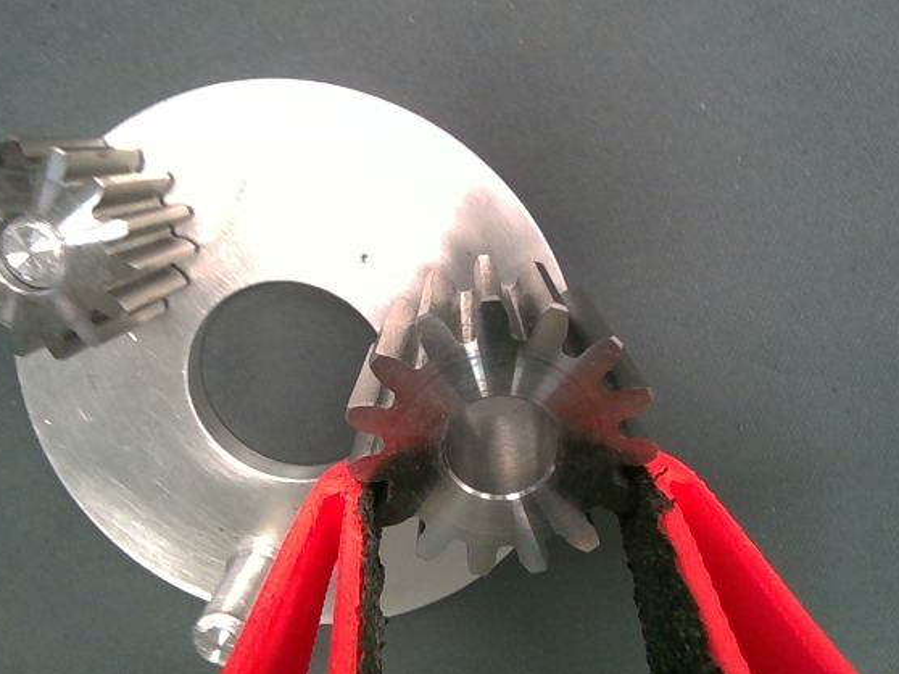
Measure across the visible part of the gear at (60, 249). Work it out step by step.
Physical size ≈ 4.2 cm
Endpoints: (60, 141), (60, 357)
Size in pixels = 357 − 141 = 216 px
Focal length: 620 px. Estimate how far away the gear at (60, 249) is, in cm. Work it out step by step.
Depth = focal length × physical size ÷ size in pixels = 620 × 4.2 ÷ 216 = 12.1 cm
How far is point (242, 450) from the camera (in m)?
0.16
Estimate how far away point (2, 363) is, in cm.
15.8
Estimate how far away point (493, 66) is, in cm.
13.1
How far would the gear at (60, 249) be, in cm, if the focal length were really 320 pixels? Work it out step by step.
Depth = focal length × physical size ÷ size in pixels = 320 × 4.2 ÷ 216 = 6.2 cm
